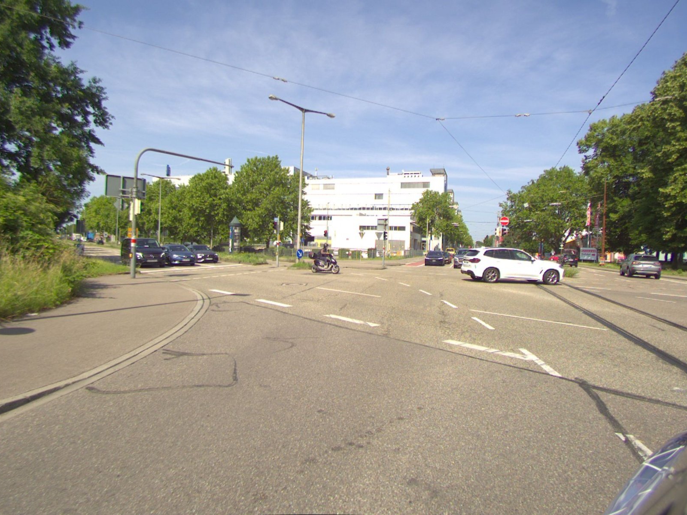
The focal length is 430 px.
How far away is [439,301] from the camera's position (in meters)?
12.2

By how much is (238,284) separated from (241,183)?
54398mm

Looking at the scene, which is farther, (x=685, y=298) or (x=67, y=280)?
(x=685, y=298)

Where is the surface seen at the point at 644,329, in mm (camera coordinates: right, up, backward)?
(5856, -1358, -8800)

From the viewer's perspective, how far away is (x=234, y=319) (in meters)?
8.40

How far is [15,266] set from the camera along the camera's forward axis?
8607 millimetres

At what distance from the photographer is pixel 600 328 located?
8.66 m

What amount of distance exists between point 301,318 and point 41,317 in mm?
4807

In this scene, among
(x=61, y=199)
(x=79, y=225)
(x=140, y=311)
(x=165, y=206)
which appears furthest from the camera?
(x=165, y=206)

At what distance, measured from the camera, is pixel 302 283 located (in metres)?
16.6

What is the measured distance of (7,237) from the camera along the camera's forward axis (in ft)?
30.1

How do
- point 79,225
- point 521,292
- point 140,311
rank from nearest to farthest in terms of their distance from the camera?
point 140,311 → point 521,292 → point 79,225

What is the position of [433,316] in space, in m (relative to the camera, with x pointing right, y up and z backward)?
(1.95, -1.24, -9.59)

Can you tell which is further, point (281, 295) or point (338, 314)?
point (281, 295)

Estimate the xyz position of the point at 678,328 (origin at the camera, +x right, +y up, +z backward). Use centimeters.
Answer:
(678, -139, -920)

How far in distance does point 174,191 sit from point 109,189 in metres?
62.0

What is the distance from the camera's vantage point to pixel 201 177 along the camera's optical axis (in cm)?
6269

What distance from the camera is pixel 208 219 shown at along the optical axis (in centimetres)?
6465

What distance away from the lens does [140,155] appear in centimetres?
1722

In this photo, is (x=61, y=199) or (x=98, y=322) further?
(x=61, y=199)

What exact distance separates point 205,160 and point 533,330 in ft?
58.3

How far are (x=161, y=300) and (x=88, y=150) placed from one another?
2361 centimetres

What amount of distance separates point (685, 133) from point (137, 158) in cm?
4812
